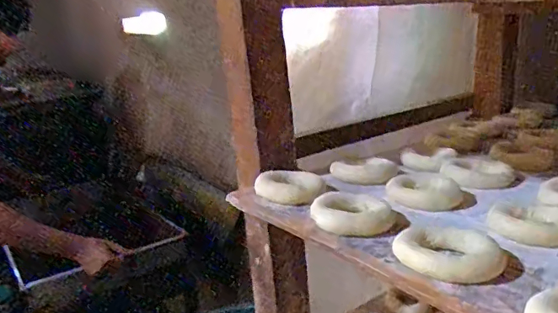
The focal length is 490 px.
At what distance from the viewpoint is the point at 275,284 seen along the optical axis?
52.5cm

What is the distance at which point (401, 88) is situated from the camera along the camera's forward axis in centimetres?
70.6

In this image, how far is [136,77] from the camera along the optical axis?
33.2 cm

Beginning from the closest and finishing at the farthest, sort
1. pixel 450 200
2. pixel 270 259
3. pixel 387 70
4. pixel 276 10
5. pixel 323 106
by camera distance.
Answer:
pixel 450 200, pixel 276 10, pixel 270 259, pixel 323 106, pixel 387 70

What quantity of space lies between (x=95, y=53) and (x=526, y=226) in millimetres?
307

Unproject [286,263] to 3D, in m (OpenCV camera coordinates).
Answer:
(0.008, 0.114, 0.523)

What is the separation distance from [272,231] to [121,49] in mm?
262

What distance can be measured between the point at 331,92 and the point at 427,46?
21.3 cm

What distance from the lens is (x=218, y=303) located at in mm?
1308

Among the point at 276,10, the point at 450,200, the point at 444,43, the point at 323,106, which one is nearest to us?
the point at 450,200

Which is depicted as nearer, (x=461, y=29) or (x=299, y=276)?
(x=299, y=276)

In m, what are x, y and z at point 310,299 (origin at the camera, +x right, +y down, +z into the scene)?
(0.037, 0.168, 0.579)

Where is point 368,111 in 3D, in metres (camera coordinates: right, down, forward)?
(0.121, -0.061, 0.665)

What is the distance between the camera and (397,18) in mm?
655

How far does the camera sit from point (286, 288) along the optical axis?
532 mm

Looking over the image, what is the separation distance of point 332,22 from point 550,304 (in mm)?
396

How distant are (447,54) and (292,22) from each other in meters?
0.353

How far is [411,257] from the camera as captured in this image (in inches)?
12.26

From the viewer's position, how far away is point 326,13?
558mm

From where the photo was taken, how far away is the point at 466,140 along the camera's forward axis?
589mm

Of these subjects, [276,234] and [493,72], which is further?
[493,72]

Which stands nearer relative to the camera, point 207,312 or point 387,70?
point 387,70
